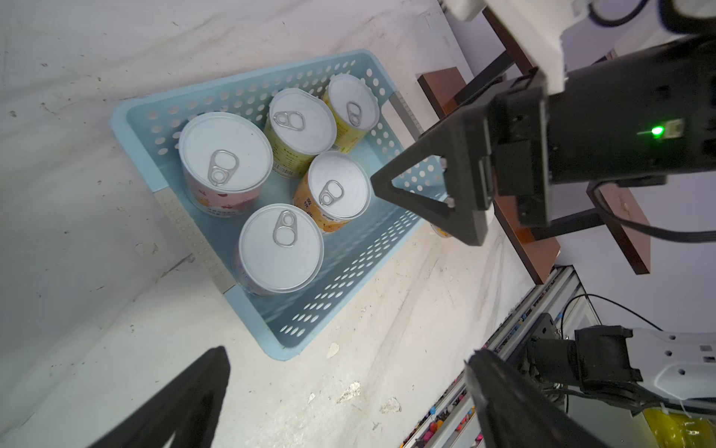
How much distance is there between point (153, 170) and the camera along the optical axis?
0.565ft

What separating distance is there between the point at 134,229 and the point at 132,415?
21.7cm

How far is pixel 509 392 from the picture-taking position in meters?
0.073

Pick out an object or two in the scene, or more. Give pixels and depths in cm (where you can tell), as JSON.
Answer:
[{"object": "white marbled tabletop", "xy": [77, 194], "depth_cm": 21.3}, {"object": "orange-labelled can", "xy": [338, 186], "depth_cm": 27.3}, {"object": "shallow light-blue perforated plastic basket", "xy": [349, 279]}]

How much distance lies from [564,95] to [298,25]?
1.339 feet

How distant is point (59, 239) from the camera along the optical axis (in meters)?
0.200

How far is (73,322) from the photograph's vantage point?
191 mm

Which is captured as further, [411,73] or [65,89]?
[411,73]

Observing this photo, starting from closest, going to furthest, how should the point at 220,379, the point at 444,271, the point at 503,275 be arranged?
the point at 220,379, the point at 444,271, the point at 503,275

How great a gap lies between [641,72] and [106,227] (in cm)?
36.0

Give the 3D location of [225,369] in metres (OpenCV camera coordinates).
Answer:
(-0.047, 0.052, 0.094)

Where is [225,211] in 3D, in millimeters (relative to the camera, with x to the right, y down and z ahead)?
(-124, -8, 248)

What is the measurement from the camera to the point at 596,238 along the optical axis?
0.572 m

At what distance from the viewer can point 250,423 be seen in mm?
226

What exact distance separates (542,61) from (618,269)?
693 mm

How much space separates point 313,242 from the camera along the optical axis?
0.786 ft

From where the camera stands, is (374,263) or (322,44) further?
(322,44)

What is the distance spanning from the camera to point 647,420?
567 mm
